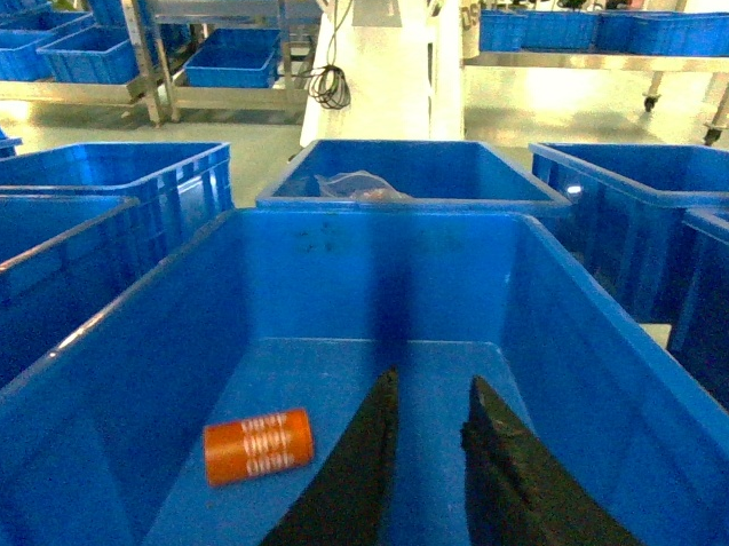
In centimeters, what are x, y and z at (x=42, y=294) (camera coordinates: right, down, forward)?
(-26.9, 1.8, 38.5)

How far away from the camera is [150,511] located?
1.046ft

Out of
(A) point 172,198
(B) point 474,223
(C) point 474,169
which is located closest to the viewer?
(B) point 474,223

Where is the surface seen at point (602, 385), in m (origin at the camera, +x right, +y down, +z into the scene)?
(0.149, 0.070, 0.282)

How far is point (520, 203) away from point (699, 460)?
350 mm

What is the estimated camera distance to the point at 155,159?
95.4 cm

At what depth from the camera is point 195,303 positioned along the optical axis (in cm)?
38.9

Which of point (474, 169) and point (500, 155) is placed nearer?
point (500, 155)

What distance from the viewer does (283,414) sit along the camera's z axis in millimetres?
383

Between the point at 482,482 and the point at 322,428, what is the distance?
36.0cm

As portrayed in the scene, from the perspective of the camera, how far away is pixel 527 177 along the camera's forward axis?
64.0 cm

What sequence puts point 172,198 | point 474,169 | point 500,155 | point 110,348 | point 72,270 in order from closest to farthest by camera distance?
1. point 110,348
2. point 72,270
3. point 172,198
4. point 500,155
5. point 474,169

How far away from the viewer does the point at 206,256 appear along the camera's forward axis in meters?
0.411

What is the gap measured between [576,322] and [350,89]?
4.274 ft

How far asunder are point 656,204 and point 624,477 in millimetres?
379

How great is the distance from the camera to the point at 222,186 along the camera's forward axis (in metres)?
0.901

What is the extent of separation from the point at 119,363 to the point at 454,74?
1.425 metres

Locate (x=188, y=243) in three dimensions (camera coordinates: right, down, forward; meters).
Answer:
(-0.152, -0.026, 0.398)

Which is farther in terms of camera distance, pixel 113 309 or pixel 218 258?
pixel 218 258

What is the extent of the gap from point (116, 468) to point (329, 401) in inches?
8.23

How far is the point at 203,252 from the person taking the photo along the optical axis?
1.333 ft

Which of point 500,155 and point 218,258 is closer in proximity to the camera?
point 218,258

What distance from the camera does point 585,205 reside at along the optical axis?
2.276 feet
